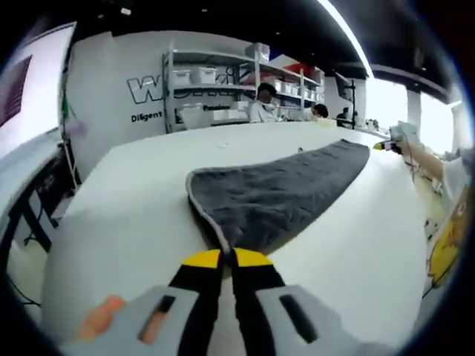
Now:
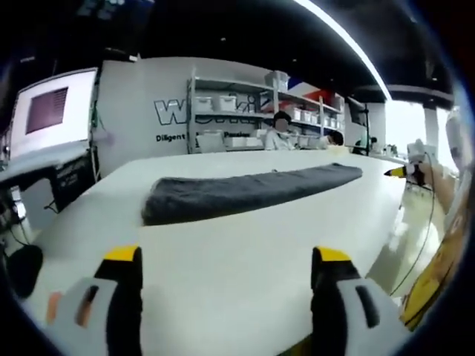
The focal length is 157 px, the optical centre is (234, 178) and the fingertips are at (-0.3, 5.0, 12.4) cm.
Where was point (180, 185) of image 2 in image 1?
[224, 179]
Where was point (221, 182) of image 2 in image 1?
[275, 170]
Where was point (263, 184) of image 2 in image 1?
[314, 168]
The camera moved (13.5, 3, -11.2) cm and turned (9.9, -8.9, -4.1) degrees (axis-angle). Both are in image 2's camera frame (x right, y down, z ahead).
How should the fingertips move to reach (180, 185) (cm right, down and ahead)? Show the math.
Same point in image 1: (224, 179)
Lens distortion: small
With the camera's turn undone = (224, 179) rotated by (-9.9, 8.9, 4.1) degrees = (247, 207)
Shift in x = 247 - 180 = 67 px
Pixels from centre = 247 - 234 = 13 px
Depth = (focal length * move right - pixels from centre * move ahead) / shift = (157 * 13.5 - 13 * (-11.2)) / 67 = (2119.5 - (-145.6)) / 67 = 2265.1 / 67 = 33.8 cm
Right of the camera ~ -12.2 cm
Down from the camera ~ 1.4 cm
Offset = (right, down, depth) - fingertips = (-12.2, 1.4, 33.8) - (-0.3, 5.0, 12.4) = (-11.9, -3.6, 21.4) cm
Would closing now pinch that exact spot? no
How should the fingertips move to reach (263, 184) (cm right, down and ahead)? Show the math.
Same point in image 1: (314, 168)
Lens distortion: too large to triangulate
Depth ~ 36.2 cm
Right of the camera = (x - centre x) * depth / focal length = (263 - 234) * 36.2 / 157 = 6.7 cm
Down from the camera = (y - centre y) * depth / focal length = (184 - 178) * 36.2 / 157 = 1.4 cm
Offset = (right, down, depth) - fingertips = (6.7, 1.4, 36.2) - (-0.3, 5.0, 12.4) = (7.0, -3.6, 23.8) cm
Would closing now pinch that exact spot? no
